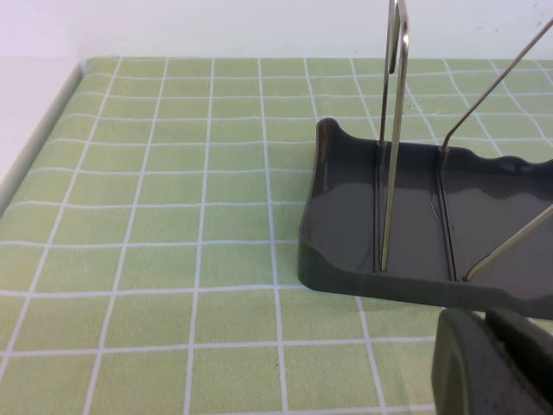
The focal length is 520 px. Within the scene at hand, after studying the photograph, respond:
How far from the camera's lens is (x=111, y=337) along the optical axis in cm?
29.5

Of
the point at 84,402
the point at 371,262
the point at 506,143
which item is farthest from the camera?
the point at 506,143

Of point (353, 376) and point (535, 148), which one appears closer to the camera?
point (353, 376)

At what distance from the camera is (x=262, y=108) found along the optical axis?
1.622 feet

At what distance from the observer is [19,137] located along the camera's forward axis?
454mm

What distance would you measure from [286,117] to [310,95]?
49mm

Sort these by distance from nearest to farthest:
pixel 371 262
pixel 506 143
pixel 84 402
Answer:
pixel 84 402 < pixel 371 262 < pixel 506 143

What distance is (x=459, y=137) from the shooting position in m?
0.450

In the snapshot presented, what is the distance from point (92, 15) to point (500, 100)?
1.377 feet

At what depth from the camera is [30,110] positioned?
489mm

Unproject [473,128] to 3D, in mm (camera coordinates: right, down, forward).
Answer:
(176, -75, 461)

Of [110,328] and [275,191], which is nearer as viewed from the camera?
[110,328]

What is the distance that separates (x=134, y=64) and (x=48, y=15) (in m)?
0.097

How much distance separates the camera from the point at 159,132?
462 millimetres

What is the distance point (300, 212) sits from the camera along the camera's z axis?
37.8 centimetres

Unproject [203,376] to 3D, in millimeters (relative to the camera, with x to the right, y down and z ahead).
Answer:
(-37, 85, 275)

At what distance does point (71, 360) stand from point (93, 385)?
0.022 meters

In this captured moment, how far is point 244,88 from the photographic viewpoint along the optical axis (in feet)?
1.726

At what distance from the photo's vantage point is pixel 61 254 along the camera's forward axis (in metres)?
0.347

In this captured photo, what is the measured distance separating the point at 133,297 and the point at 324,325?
0.381 ft

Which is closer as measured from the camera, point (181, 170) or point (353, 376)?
point (353, 376)

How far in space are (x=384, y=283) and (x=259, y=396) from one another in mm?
99

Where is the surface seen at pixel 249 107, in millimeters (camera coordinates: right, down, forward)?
(-23, -101, 495)
